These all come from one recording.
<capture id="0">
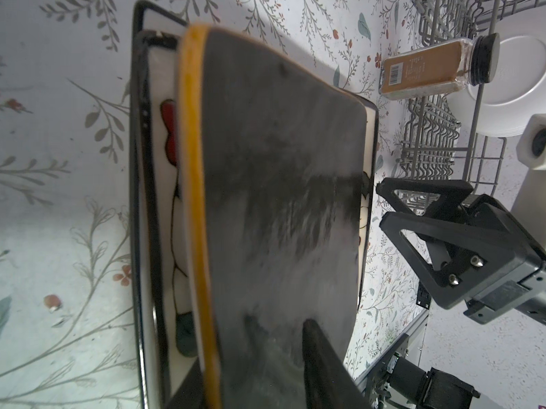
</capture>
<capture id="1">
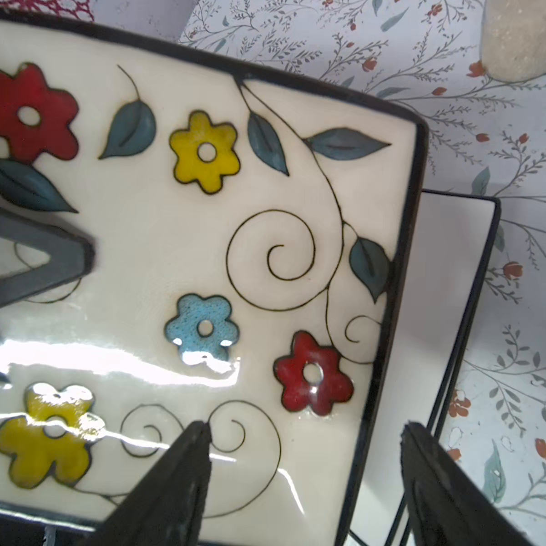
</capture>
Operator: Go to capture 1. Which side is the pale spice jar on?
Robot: Right
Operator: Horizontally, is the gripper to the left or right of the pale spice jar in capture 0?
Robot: Left
